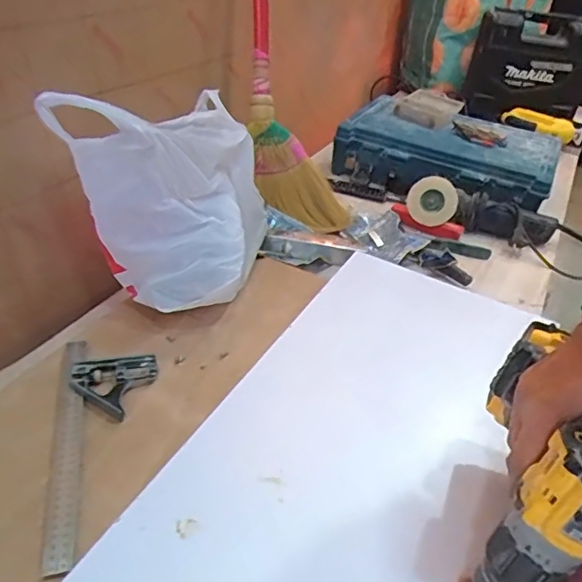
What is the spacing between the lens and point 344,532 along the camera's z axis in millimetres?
521

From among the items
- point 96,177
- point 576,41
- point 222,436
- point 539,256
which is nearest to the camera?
point 222,436

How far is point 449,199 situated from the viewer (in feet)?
3.511

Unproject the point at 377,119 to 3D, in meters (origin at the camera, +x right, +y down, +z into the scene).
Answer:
(0.211, -0.418, 1.298)

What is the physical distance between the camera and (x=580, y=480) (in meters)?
0.334

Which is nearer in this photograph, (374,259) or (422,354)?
(422,354)

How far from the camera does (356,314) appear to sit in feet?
2.795

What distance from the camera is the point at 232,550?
495 mm

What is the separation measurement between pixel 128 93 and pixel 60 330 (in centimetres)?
38.8

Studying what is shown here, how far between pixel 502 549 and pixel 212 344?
0.457 meters

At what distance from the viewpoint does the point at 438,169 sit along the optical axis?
1.224 meters

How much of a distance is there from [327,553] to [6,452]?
34.8cm

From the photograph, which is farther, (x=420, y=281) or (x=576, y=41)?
(x=576, y=41)

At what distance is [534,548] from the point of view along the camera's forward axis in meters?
0.370

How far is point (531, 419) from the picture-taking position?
0.406 meters

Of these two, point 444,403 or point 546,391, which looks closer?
point 546,391

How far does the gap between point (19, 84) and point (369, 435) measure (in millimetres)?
606

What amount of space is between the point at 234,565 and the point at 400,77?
1.770 m

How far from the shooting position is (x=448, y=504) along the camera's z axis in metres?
0.553

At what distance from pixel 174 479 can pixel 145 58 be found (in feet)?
2.073

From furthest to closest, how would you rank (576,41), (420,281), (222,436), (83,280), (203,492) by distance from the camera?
(576,41) > (420,281) > (83,280) > (222,436) > (203,492)

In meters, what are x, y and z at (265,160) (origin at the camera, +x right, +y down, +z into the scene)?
(-0.049, -0.248, 1.012)

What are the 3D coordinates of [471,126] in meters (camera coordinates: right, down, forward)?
(0.451, -0.409, 1.327)
